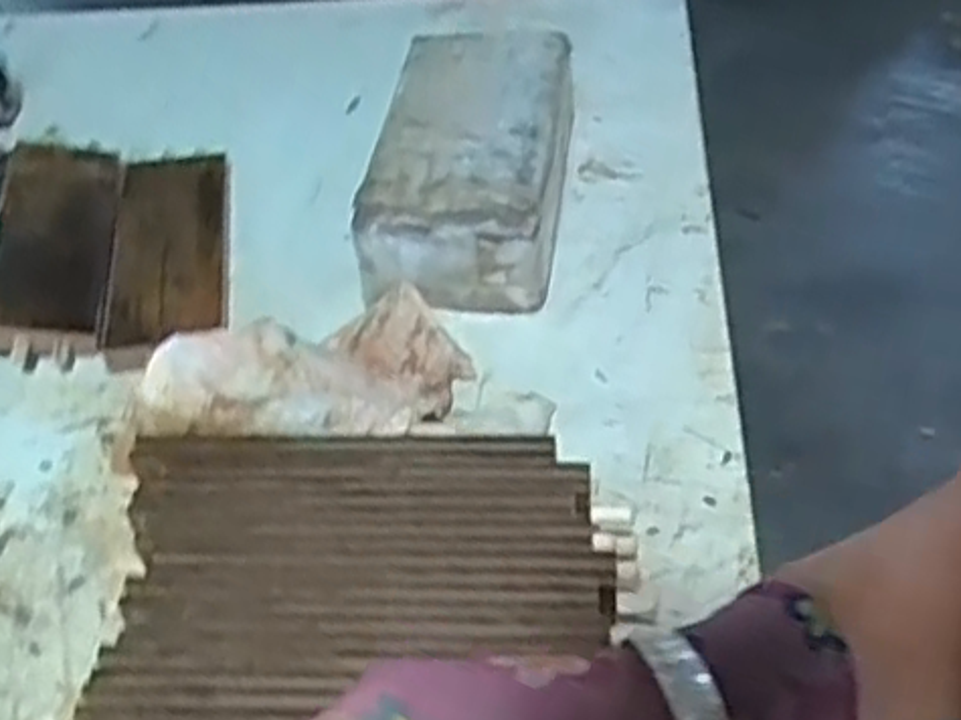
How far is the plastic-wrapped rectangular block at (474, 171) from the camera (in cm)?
69.7
